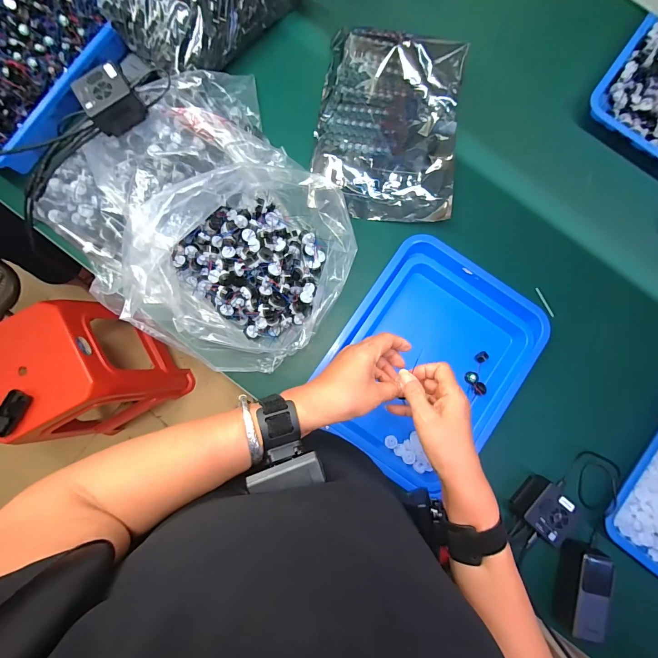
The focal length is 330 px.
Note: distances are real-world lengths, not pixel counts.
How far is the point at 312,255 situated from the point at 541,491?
55.4 cm

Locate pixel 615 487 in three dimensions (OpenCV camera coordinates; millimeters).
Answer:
(490, 272, 565)

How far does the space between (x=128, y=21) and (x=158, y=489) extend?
29.59 inches

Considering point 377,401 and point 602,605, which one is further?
point 602,605

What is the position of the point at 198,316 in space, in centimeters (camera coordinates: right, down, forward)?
(-20.7, -2.0, 52.5)

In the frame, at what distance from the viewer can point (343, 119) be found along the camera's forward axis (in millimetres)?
602

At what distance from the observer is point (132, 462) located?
0.852ft

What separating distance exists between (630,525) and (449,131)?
0.757 m

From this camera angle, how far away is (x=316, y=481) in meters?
0.297

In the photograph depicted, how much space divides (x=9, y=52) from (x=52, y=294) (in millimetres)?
982

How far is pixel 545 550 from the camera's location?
588mm

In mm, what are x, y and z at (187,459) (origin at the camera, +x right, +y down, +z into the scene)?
(-117, 108, 274)

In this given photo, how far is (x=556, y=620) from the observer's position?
0.545m

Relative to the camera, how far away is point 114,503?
0.242 metres

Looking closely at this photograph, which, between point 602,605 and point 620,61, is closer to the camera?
point 602,605

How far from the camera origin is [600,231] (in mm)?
659

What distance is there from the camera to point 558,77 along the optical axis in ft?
1.994

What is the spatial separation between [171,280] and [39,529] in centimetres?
34.1

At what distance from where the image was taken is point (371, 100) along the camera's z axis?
58.8 cm

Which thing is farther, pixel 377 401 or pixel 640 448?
pixel 640 448

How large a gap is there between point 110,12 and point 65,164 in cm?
27.6

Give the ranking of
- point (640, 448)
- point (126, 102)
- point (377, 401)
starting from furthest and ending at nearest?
point (640, 448), point (126, 102), point (377, 401)

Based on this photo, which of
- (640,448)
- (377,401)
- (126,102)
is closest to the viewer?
(377,401)
